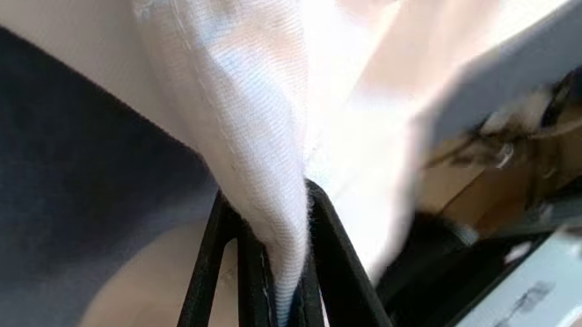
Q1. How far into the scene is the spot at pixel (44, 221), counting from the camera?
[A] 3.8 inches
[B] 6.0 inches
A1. B

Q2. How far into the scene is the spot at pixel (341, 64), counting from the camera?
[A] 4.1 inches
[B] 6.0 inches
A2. B

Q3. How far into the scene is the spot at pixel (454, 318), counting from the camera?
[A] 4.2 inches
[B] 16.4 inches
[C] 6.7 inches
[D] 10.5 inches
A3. B

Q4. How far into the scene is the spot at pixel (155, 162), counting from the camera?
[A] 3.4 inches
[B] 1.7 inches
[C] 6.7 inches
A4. C

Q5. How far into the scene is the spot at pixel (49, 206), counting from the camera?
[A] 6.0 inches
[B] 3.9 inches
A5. A

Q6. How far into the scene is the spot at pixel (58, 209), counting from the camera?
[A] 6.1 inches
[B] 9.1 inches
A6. A

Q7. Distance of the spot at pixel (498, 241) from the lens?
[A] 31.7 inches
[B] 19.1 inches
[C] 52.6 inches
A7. B

